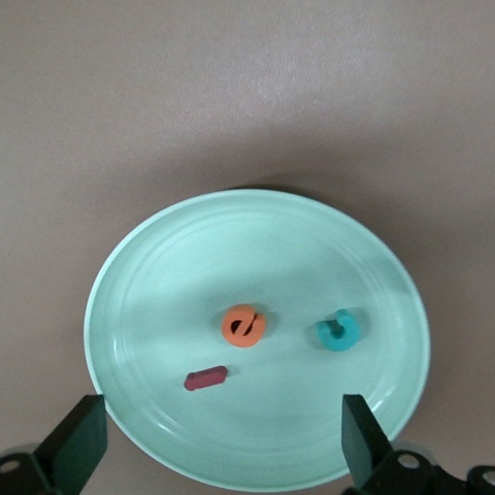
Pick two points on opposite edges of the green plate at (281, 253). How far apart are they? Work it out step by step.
Physical size ≈ 19.4 cm
Edge pixels: (85, 340), (428, 340)
Apparent size = 428 - 85 = 343 px
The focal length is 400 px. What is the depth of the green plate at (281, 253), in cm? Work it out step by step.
Distance from the camera = focal length · physical size / apparent size = 400 · 19.4 / 343 = 22.6 cm
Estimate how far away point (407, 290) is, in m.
0.209
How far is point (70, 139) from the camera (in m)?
0.222
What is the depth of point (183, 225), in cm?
21.7
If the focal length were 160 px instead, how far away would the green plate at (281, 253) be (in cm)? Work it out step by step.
Distance from the camera = focal length · physical size / apparent size = 160 · 19.4 / 343 = 9.0 cm
